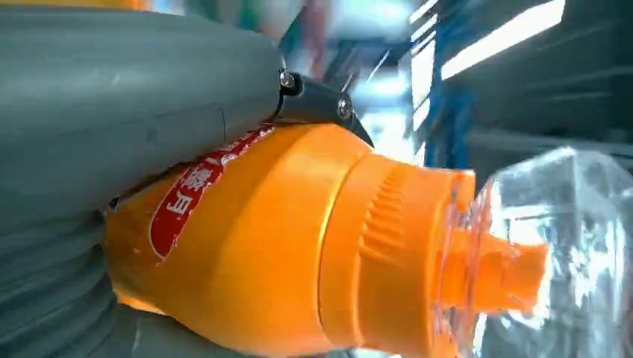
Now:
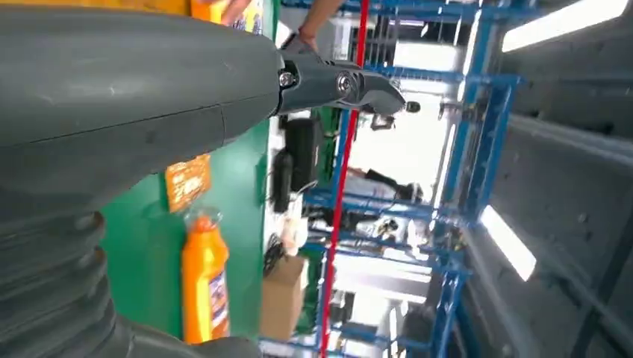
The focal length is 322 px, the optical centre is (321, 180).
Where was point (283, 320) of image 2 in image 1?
out of view
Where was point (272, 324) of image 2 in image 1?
out of view
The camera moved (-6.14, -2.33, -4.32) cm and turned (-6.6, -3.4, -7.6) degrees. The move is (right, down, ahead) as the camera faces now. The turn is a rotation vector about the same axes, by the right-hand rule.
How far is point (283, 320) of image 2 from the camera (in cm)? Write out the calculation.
Same point in image 1: out of view, so can't triangulate
Estimated depth ≈ 106.4 cm
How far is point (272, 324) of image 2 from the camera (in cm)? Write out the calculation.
Same point in image 1: out of view, so can't triangulate
Estimated depth ≈ 107.1 cm
